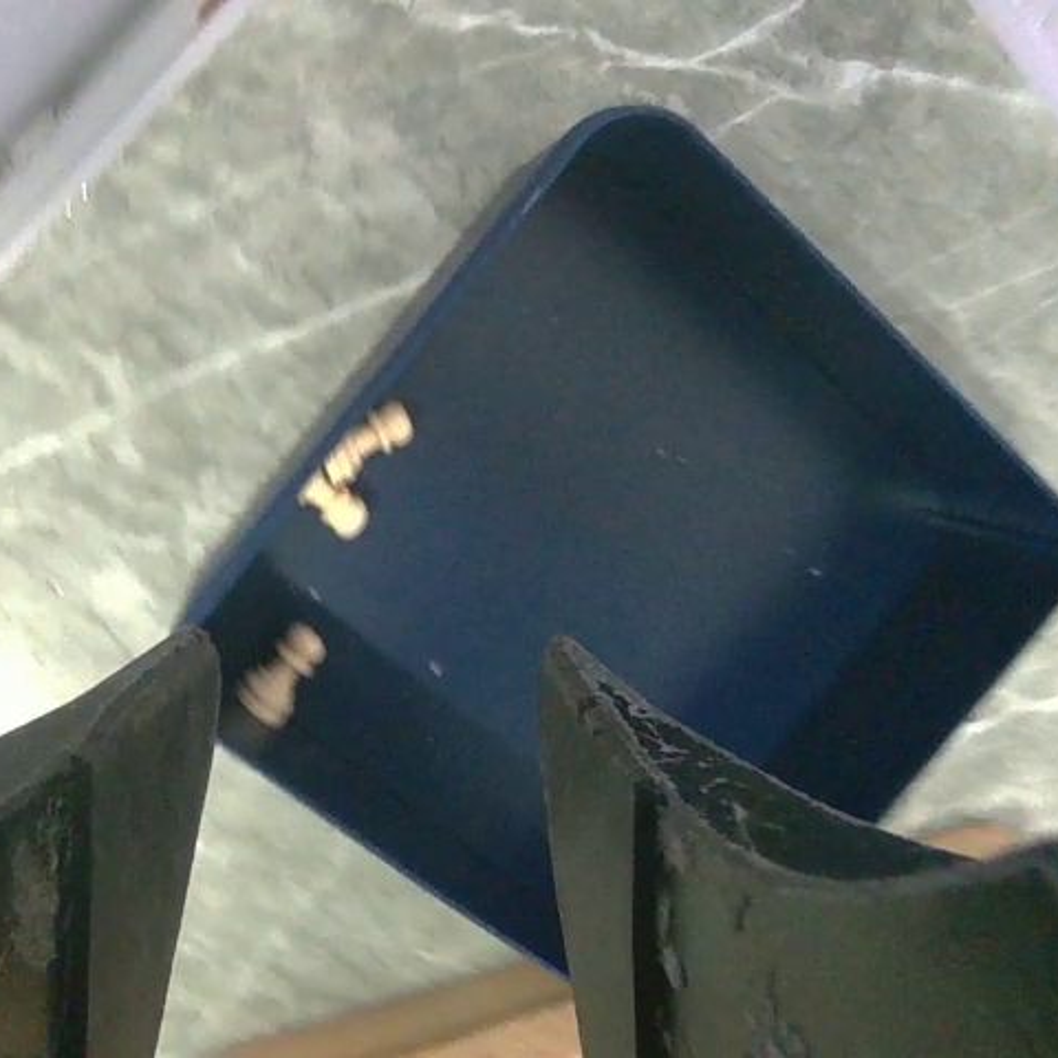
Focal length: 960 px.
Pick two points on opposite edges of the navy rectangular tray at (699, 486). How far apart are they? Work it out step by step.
Real span: about 19.8 cm
Edge pixels: (395, 862), (863, 300)
Apparent span = sqrt((863 - 395)^2 + (862 - 300)^2) = 731 px
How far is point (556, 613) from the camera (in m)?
0.293
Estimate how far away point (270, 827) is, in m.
0.293
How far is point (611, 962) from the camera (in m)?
0.093
